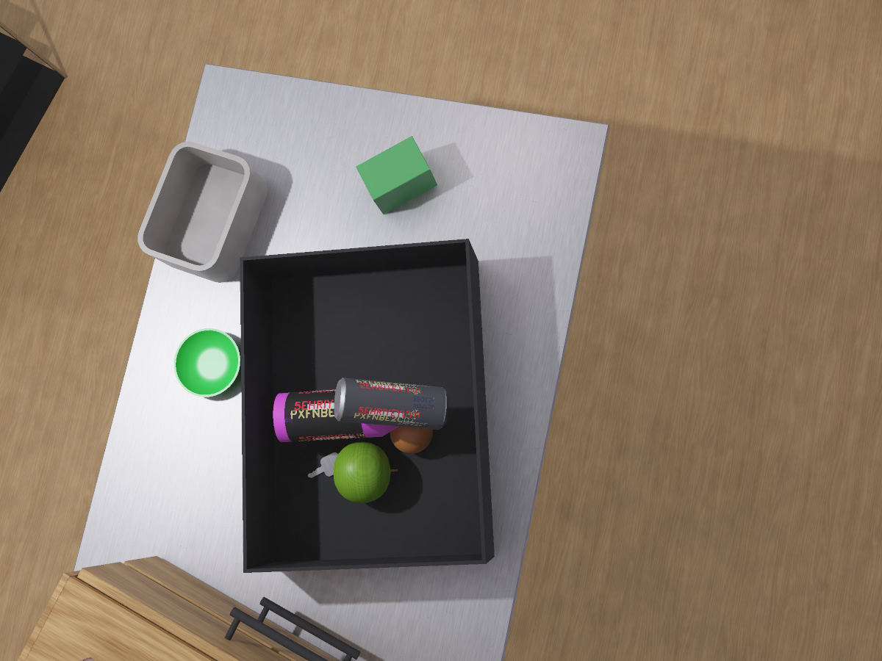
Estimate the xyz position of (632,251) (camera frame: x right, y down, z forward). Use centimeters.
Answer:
(43.7, -18.0, 217.9)

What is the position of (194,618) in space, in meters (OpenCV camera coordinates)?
(-0.292, 0.341, 1.133)

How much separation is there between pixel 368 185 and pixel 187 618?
0.59m

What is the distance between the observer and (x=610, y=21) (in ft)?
7.46

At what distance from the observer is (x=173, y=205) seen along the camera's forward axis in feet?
4.50

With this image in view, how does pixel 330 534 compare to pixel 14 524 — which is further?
pixel 14 524

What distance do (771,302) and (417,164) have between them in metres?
1.14

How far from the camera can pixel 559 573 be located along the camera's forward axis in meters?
2.09

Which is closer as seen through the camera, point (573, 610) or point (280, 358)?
point (280, 358)

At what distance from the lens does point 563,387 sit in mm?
2151

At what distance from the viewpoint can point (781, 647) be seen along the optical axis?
6.563 feet

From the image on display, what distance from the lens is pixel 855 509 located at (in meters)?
2.02

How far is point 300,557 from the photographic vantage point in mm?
1287

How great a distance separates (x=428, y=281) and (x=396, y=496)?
29.6 centimetres

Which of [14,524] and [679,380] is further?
[14,524]

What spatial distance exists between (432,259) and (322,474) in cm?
32.8

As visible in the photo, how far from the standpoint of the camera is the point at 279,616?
4.203ft
